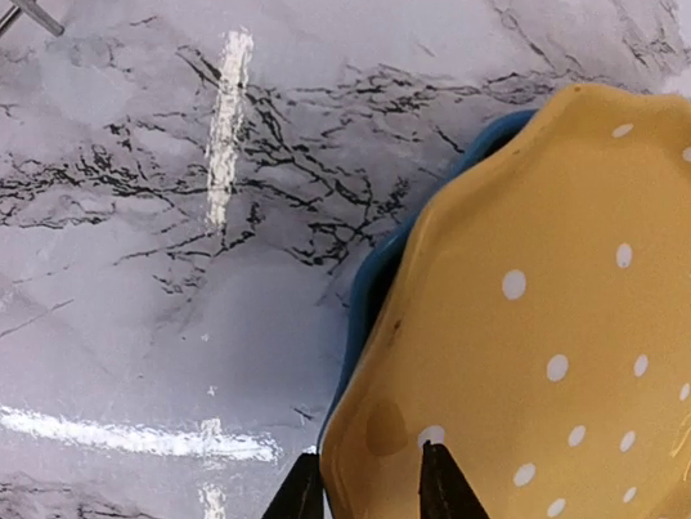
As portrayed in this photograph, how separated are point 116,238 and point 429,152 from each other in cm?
9.5

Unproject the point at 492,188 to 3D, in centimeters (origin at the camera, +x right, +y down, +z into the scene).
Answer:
(3.7, -1.8, 10.7)

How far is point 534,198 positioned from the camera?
0.375 ft

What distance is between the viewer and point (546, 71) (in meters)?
0.133

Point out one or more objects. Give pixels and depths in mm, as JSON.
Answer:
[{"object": "yellow plate", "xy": [579, 326], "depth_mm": 123}, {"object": "blue plate", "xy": [369, 281], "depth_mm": 129}]

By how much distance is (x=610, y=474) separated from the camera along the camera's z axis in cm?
13.8

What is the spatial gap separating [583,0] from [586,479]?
0.181m

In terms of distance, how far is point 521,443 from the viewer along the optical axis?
12.2 cm

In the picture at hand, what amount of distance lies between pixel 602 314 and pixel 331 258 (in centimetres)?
8.9

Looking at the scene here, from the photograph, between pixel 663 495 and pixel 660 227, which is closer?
pixel 660 227

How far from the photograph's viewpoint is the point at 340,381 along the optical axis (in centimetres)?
13.3

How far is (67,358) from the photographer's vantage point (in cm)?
11.6

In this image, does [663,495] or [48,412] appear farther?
[663,495]

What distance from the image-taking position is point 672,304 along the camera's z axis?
0.447ft

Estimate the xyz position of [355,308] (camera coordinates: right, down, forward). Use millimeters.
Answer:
(3, 14, 130)

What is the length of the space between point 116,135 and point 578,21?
16.3 centimetres

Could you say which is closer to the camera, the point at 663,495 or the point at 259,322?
the point at 259,322

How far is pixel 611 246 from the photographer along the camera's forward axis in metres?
0.124
